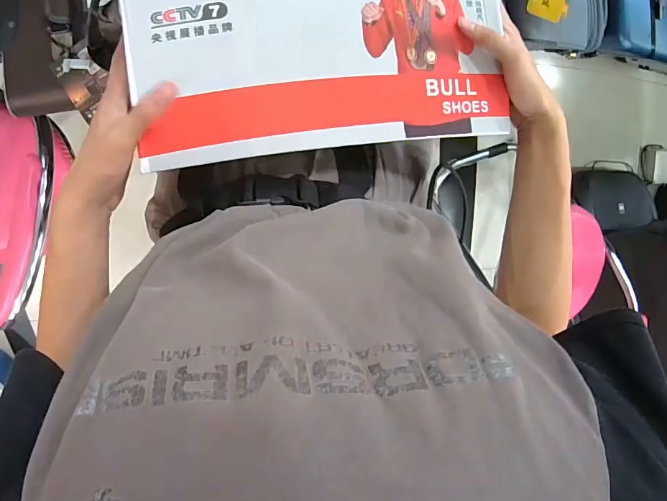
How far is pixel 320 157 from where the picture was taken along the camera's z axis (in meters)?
0.399

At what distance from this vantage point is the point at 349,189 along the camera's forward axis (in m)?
0.390

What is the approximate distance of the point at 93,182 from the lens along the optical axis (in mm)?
280

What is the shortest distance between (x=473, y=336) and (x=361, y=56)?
23.0 centimetres

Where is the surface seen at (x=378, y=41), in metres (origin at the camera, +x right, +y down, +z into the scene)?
(0.042, -0.170, 0.334)

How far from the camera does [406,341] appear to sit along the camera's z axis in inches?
9.29

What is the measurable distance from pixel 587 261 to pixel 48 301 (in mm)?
1307

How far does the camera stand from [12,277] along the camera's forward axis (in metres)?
0.591

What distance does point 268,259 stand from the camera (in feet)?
0.910

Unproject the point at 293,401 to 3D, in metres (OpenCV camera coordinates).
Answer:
(-0.017, 0.067, 0.189)

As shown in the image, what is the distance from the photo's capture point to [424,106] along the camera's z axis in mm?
364

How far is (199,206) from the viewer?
366 millimetres

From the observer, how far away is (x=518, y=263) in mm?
414

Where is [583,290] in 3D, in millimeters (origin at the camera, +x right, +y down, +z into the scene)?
(776, 110, 1207)

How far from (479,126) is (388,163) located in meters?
0.103
